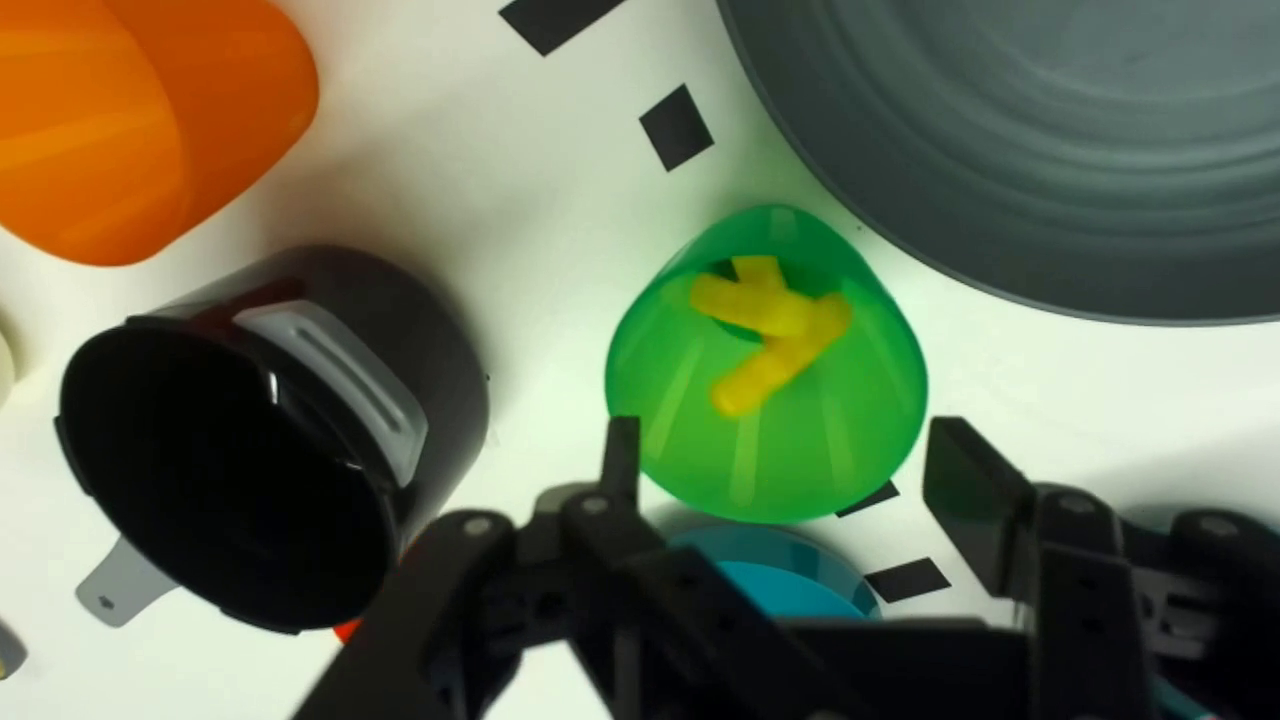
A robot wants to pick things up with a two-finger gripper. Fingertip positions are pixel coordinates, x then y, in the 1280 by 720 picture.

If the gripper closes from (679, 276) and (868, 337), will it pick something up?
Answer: No

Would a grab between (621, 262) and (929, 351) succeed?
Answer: Yes

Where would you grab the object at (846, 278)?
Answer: [[618, 311], [922, 340]]

